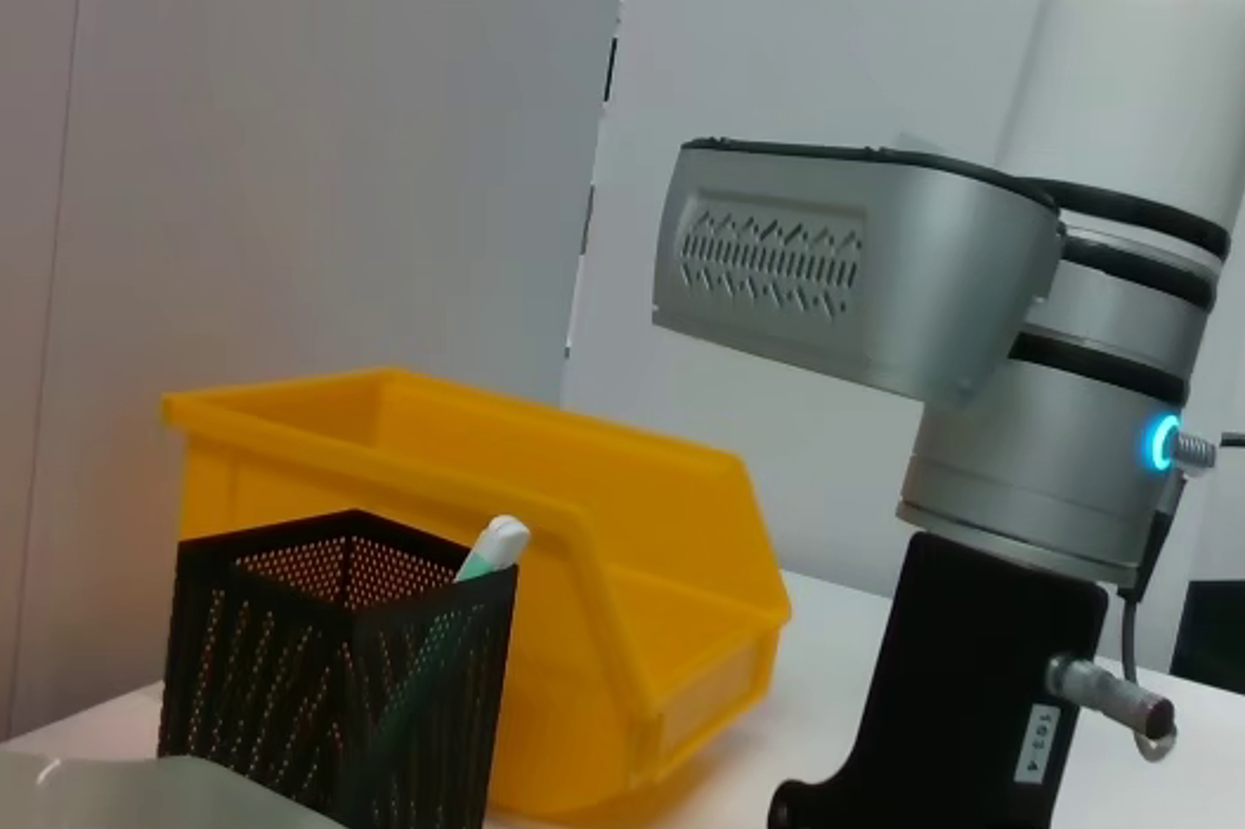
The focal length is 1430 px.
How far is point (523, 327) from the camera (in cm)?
85.7
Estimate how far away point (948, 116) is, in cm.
84.4
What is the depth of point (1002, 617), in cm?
31.8
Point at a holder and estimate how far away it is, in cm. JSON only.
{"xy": [336, 695], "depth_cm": 39.0}
